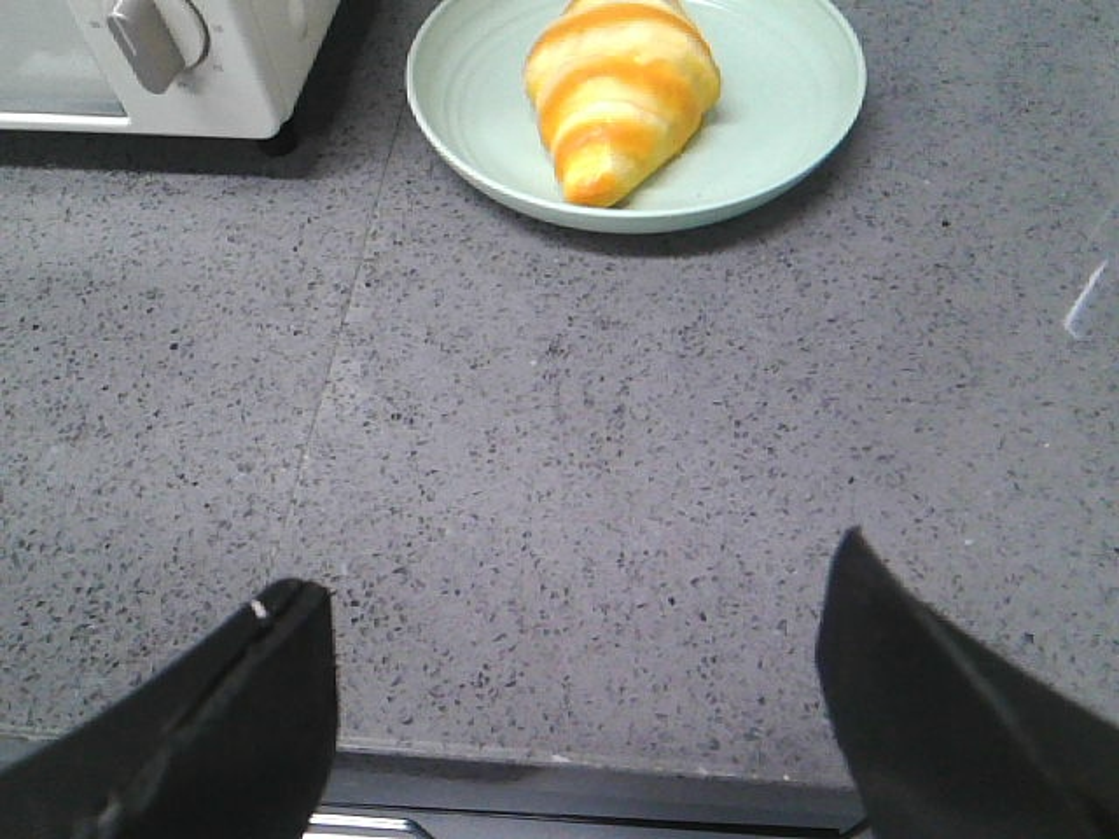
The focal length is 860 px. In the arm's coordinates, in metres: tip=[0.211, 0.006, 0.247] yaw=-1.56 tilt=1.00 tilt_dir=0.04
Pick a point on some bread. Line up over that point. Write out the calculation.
Bread: at (618, 90)
Spot straight below the gripper: (604, 837)
Offset right in the image ≈ 0.017 m
Offset up in the image ≈ 0.258 m
Image right, in the arm's axes = (cos(yaw), sin(yaw)) = (cos(-1.56), sin(-1.56)) = (0.011, -1.000)
Image up, in the arm's axes = (-sin(yaw), cos(yaw)) = (1.000, 0.011)
Move = offset right × image right + offset up × image up = 0.017 × (0.011, -1.000) + 0.258 × (1.000, 0.011) = (0.258, -0.014) m
New position = tip + move = (0.211, 0.006) + (0.258, -0.014) = (0.469, -0.008) m
Length of the move = √(0.258² + (-0.014)²) = 0.258 m
Lined up before the move (within 0.02 m)? 0.258 ≥ 0.02, so no
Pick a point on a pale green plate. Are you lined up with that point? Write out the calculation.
Pale green plate: at (794, 86)
Spot straight below the gripper: (604, 837)
Offset right in the image ≈ 0.098 m
Offset up in the image ≈ 0.302 m
Image right, in the arm's axes = (cos(yaw), sin(yaw)) = (cos(-1.56), sin(-1.56)) = (0.011, -1.000)
Image up, in the arm's axes = (-sin(yaw), cos(yaw)) = (1.000, 0.011)
Move = offset right × image right + offset up × image up = 0.098 × (0.011, -1.000) + 0.302 × (1.000, 0.011) = (0.303, -0.095) m
New position = tip + move = (0.211, 0.006) + (0.303, -0.095) = (0.514, -0.089) m
Length of the move = √(0.303² + (-0.095)²) = 0.318 m
Lined up (within 0.02 m)? 0.318 ≥ 0.02, so no
